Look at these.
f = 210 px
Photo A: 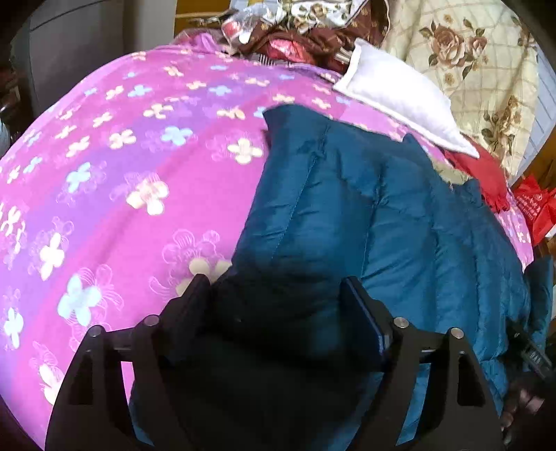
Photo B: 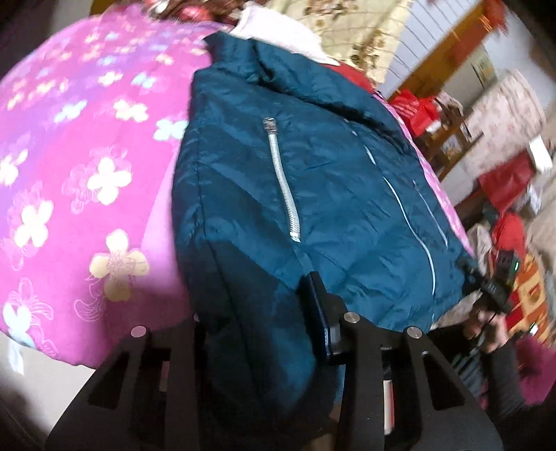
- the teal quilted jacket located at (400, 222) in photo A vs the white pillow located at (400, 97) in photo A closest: teal quilted jacket
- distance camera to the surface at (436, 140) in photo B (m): 1.031
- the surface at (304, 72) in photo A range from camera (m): 0.478
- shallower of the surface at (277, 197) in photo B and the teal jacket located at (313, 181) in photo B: surface at (277, 197) in photo B
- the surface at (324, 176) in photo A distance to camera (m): 0.130
